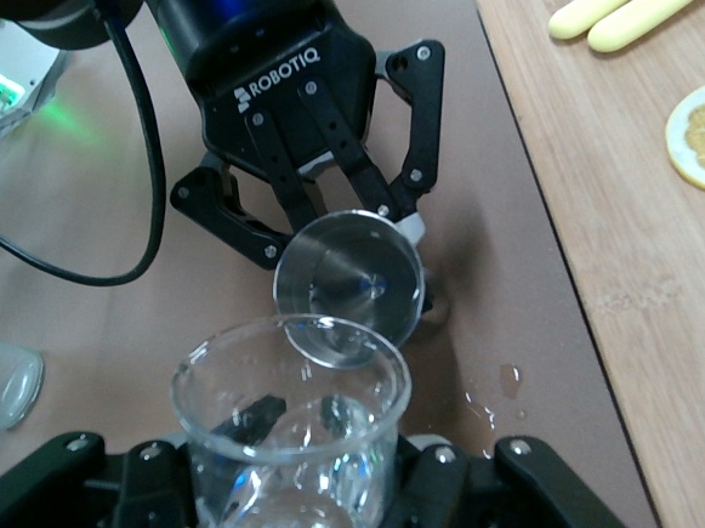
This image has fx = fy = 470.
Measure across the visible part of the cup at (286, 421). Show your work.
Actual size ~ 4.6 cm
Opposite edges: (180, 421), (397, 421)
Apparent size = 397 - 180 = 217 px
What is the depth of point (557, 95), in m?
0.248
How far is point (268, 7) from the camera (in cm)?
16.0
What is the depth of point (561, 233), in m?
0.217
